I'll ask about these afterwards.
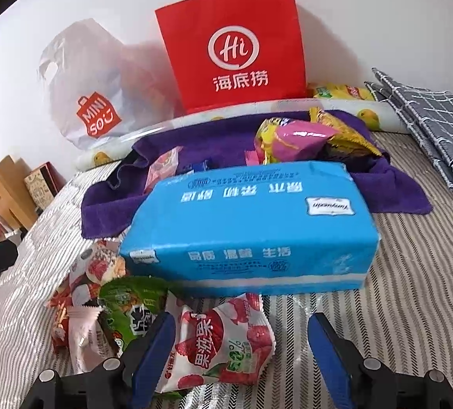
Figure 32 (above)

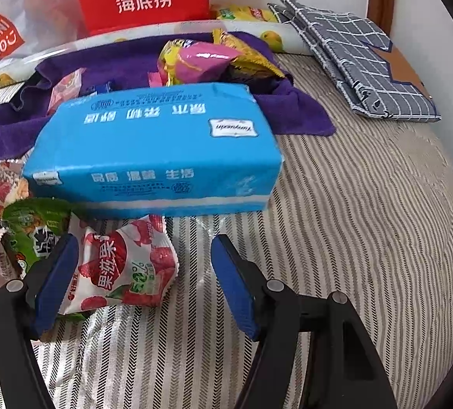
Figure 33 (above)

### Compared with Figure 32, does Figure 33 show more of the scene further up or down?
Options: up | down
down

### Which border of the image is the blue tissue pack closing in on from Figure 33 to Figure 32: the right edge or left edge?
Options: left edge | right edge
right edge

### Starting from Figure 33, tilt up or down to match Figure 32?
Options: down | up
up

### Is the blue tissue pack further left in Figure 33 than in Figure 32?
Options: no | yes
yes

